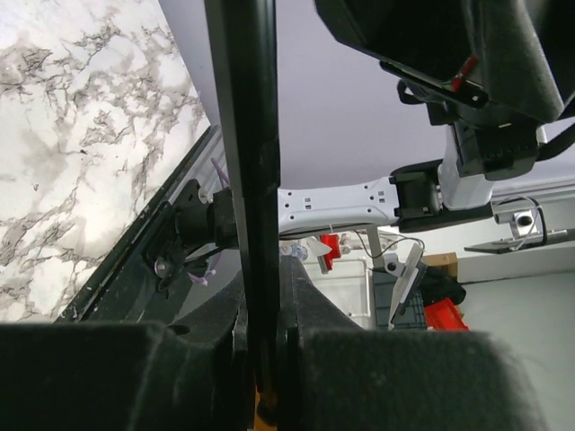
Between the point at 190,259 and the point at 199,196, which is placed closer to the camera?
the point at 190,259

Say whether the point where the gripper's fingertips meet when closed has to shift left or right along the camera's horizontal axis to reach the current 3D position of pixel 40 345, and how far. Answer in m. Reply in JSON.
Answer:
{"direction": "left", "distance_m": 0.017}

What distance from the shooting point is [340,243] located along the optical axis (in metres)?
1.58

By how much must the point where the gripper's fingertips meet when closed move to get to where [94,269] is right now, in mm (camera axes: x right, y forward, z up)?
(-213, 243, -37)

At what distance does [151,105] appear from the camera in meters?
0.54

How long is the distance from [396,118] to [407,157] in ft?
0.33

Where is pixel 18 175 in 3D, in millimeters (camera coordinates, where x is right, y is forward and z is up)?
(-251, 322, 41)

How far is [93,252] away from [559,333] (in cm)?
304.8

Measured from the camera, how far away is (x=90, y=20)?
1.429 feet

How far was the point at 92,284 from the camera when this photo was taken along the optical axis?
387 mm

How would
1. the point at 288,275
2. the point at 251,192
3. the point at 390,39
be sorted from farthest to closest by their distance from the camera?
the point at 390,39, the point at 288,275, the point at 251,192

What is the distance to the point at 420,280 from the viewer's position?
73.5 centimetres

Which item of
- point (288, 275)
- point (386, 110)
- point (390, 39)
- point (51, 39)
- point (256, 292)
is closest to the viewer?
point (256, 292)

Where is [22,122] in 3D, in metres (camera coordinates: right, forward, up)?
(-0.256, 0.333, 0.093)

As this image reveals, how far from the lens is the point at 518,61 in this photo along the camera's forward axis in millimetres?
98

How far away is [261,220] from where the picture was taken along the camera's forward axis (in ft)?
0.22

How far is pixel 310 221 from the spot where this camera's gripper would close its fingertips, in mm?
347

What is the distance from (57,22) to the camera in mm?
387

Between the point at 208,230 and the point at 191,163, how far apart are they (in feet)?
0.53

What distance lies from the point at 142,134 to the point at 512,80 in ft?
1.63

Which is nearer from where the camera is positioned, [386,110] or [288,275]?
[288,275]

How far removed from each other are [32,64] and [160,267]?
0.28 metres

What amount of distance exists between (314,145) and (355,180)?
0.13 metres

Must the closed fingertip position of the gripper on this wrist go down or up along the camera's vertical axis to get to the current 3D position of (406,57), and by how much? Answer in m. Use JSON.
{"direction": "up", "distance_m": 0.084}

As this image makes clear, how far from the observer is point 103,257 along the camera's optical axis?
1.331 ft

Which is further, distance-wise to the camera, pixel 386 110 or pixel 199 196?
pixel 386 110

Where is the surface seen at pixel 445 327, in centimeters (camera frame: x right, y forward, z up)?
(108.4, 244.1, -75.0)
